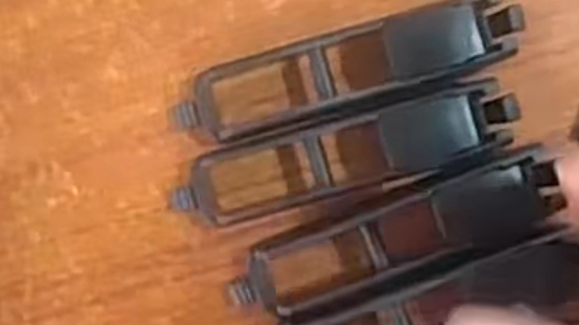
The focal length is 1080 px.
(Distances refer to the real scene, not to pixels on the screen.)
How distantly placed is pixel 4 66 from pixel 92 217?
42mm

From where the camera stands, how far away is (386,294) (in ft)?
0.770

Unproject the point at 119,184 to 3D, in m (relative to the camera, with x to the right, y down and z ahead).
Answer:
(-0.040, 0.005, 0.252)

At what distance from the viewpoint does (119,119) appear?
25.2 cm

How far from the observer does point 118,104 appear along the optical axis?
0.826 ft

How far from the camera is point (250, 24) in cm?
25.0

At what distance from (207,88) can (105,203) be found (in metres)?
0.037

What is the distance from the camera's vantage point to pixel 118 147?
0.252 metres

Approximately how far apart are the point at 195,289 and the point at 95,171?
0.121 feet

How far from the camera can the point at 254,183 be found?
250 millimetres

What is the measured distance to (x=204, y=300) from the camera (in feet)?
0.827

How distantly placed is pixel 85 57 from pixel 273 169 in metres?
0.051

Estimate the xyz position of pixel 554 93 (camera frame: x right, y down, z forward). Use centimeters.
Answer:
(5.9, -1.5, 24.7)

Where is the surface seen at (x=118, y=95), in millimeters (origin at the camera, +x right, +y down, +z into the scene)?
(-40, -16, 252)

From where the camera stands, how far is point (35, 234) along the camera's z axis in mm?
253

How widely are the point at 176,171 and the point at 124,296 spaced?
0.032m

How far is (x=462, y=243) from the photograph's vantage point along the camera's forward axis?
0.230 meters

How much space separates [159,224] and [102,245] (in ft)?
0.048
